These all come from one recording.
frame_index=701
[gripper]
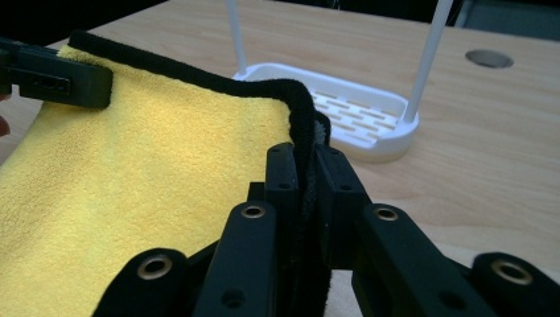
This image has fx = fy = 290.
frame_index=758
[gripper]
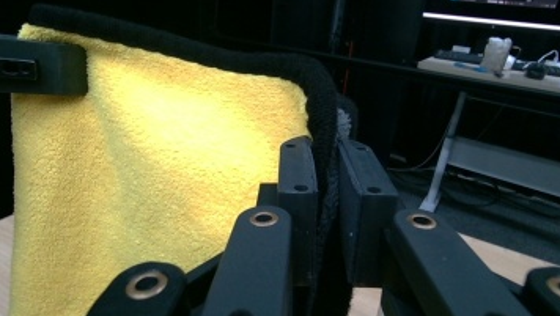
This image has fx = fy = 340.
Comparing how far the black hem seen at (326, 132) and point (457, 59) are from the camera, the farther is point (457, 59).
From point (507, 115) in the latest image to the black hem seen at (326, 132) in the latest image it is 192.9 cm.
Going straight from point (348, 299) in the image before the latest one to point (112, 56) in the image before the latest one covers 18.4 cm.
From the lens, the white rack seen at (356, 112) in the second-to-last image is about 24.7 cm away.
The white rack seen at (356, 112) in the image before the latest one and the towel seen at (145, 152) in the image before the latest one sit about 17.5 cm from each other.
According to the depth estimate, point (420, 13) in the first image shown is 170.7 cm from the camera.
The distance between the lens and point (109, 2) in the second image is 117.1 cm.
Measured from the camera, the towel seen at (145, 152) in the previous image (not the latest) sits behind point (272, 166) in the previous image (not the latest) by 5.0 cm.
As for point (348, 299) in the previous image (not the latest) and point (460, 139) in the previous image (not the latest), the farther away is point (460, 139) in the previous image (not the latest).
